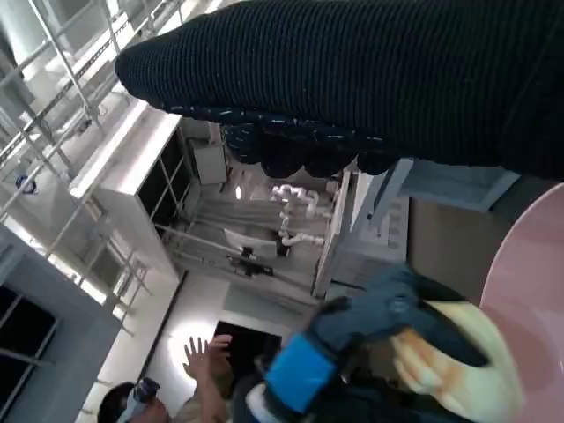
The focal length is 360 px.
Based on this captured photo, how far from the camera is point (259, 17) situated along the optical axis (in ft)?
0.356

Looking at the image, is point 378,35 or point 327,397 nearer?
point 378,35

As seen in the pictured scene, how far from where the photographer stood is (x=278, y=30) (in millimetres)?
104

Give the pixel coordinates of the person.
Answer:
(142, 401)

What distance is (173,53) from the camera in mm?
111

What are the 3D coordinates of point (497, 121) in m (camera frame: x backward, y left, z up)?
(-0.093, -0.057, 0.023)

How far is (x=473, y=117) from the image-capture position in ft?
0.309

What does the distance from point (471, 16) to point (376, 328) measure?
14.6 centimetres

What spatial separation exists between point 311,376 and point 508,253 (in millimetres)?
210

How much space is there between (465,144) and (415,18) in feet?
0.121

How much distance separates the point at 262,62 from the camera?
0.107m

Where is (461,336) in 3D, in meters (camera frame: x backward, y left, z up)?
(-0.169, -0.086, -0.060)

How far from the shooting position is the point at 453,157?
0.104 m

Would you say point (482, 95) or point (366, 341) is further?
point (366, 341)

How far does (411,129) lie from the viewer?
4.05 inches

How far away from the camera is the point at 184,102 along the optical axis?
0.380ft
